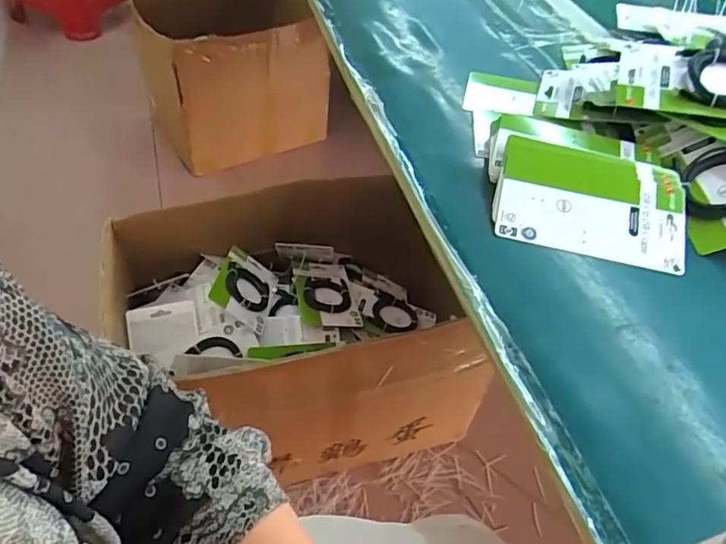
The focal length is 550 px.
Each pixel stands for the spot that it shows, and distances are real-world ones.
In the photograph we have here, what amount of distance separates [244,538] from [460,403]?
31.71 inches

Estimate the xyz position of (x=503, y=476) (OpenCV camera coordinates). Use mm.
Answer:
(300, 436, 1169)

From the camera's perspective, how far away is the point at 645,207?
1.830 feet

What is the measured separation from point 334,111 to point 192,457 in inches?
63.51

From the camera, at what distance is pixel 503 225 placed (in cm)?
54.9

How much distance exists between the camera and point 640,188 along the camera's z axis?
1.899 feet

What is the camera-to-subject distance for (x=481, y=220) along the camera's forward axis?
56.3 centimetres

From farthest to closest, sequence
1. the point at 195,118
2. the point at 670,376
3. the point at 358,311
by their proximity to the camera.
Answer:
the point at 195,118 → the point at 358,311 → the point at 670,376

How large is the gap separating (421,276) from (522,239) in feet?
2.07

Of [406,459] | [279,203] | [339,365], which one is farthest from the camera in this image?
[406,459]

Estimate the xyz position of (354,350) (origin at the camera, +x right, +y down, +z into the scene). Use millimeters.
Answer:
(-12, 109, 754)

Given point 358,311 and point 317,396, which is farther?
point 358,311

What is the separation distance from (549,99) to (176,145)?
1.17 metres

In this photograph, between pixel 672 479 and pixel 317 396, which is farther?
pixel 317 396

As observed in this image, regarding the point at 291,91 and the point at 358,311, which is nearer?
the point at 358,311

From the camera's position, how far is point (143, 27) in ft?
4.71

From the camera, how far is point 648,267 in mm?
533

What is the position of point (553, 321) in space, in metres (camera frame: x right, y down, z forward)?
(0.164, 0.042, 0.470)

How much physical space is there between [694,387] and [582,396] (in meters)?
0.10

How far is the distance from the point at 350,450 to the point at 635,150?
0.69m

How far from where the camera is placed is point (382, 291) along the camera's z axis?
102.4cm

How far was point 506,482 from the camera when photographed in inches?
45.52

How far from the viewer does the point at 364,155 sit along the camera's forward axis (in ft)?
6.03
